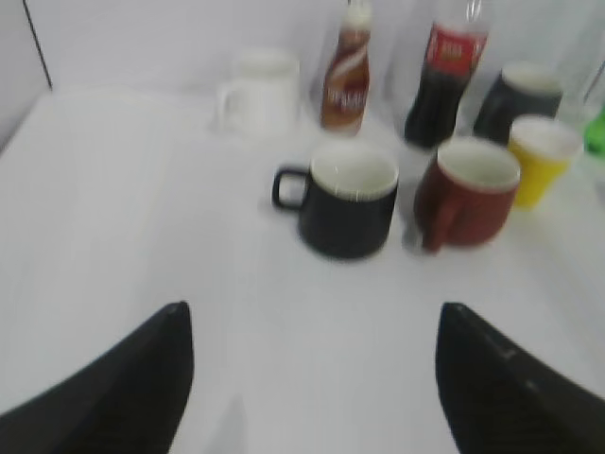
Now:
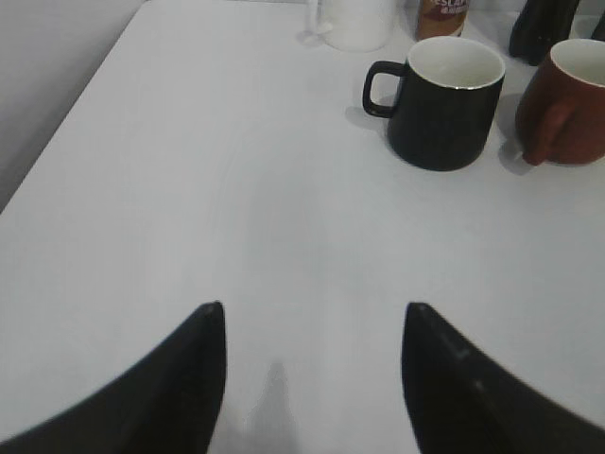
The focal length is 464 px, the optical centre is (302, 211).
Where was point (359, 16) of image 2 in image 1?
[267, 108]
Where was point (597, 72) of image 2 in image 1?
[479, 166]
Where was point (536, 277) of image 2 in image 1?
hidden
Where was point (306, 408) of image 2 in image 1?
out of view
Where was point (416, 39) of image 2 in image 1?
[322, 124]
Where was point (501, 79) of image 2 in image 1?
[395, 184]
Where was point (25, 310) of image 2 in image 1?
out of view
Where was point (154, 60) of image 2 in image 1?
[57, 151]
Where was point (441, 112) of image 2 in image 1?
[345, 213]
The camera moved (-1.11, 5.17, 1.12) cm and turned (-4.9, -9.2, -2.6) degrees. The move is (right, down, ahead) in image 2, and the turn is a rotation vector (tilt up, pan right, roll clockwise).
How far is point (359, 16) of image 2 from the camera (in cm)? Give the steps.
Same point in image 1: (267, 108)
Lens distortion: small
With the camera's turn undone = (267, 108) rotated by (4.9, 9.2, 2.6) degrees = (347, 65)
Parallax in y = 65 − 16 = 49 px
Pixels from centre = 65 − 211 = -146 px
Depth = (focal length × move down − pixels from centre × move ahead) ÷ parallax = (464 × 5.17 − (-146) × 1.12) ÷ 49 = (2398.88 − (-163.52)) ÷ 49 = 2562.4 ÷ 49 = 52.3 cm
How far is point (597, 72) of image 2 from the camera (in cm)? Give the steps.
Same point in image 1: (479, 166)
Lens distortion: small
With the camera's turn undone = (479, 166) rotated by (4.9, 9.2, 2.6) degrees = (577, 131)
Parallax in y = 131 − 72 = 59 px
Pixels from centre = 131 − 211 = -80 px
Depth = (focal length × move down − pixels from centre × move ahead) ÷ parallax = (464 × 5.17 − (-80) × 1.12) ÷ 59 = (2398.88 − (-89.6)) ÷ 59 = 2488.48 ÷ 59 = 42.2 cm
